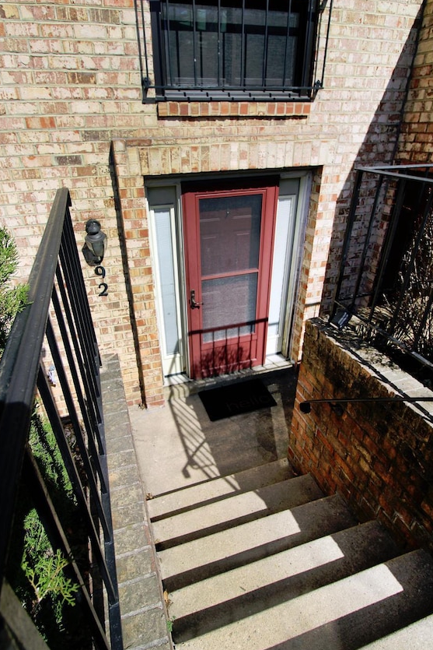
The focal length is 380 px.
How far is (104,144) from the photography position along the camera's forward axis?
2948mm

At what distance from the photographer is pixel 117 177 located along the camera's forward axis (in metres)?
3.02

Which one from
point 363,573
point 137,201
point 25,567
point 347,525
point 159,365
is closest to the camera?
point 25,567

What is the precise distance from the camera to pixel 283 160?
11.1 ft

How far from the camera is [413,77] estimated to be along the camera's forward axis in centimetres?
356

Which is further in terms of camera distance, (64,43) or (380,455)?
(64,43)

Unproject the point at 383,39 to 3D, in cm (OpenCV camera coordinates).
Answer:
(145, -248, 334)

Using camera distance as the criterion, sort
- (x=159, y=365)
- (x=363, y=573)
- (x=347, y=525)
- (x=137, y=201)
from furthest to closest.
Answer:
1. (x=159, y=365)
2. (x=137, y=201)
3. (x=347, y=525)
4. (x=363, y=573)

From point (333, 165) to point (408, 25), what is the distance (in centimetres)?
129

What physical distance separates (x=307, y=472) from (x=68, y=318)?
95.0 inches

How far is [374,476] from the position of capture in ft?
7.49

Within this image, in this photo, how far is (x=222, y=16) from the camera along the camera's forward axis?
3.05m

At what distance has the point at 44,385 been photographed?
2.79ft

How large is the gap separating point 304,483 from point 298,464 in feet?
0.87

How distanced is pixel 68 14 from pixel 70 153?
858 millimetres

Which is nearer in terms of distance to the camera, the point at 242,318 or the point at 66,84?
the point at 66,84

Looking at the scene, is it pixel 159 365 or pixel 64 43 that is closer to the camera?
pixel 64 43

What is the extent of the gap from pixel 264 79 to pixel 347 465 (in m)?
3.14

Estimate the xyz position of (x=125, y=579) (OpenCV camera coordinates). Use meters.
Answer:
(-0.34, 0.94, 1.38)

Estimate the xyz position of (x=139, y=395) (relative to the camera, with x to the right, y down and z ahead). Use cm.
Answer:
(-84, 77, 410)

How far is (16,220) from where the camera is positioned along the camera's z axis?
2.99 m

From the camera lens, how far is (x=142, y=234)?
10.8 feet

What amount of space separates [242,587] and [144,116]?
327 cm
